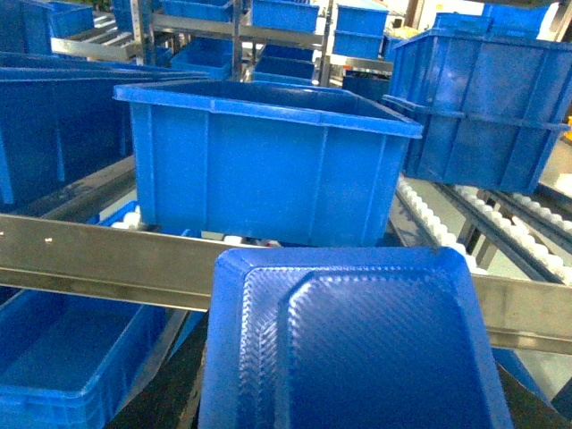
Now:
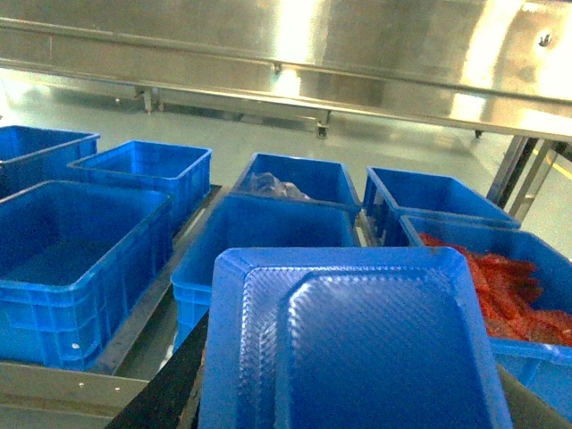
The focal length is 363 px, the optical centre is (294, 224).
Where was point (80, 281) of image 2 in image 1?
[88, 386]
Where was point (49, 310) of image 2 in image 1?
[64, 410]
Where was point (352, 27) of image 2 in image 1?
hidden
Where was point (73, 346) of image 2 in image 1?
out of view
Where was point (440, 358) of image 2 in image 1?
on the gripper
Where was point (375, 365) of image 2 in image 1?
on the gripper
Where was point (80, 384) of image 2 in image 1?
out of view
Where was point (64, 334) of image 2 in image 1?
[75, 424]
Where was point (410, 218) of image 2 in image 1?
hidden
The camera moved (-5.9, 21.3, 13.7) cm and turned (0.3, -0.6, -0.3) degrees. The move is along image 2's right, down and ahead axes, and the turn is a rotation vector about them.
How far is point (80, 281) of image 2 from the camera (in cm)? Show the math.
Same point in image 1: (88, 386)
Lens distortion: small
Corrected for the turn = (88, 386) rotated by (-0.3, 0.6, 0.3) degrees = (92, 386)
Disparity in y = 386 - 281 = 105 px
Pixels from centre = 386 - 224 = 162 px
Depth = (focal length * move down - pixels from centre * move ahead) / disparity = (363 * 21.3 - 162 * 13.7) / 105 = (7731.9 - 2219.4) / 105 = 5512.5 / 105 = 52.5 cm
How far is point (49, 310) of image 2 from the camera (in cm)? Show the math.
Same point in image 1: (64, 410)
Lens distortion: small
Corrected for the turn = (64, 410) rotated by (-0.3, 0.6, 0.3) degrees = (68, 410)
Disparity in y = 410 - 310 = 100 px
Pixels from centre = 410 - 224 = 186 px
Depth = (focal length * move down - pixels from centre * move ahead) / disparity = (363 * 21.3 - 186 * 13.7) / 100 = (7731.9 - 2548.2) / 100 = 5183.7 / 100 = 51.8 cm
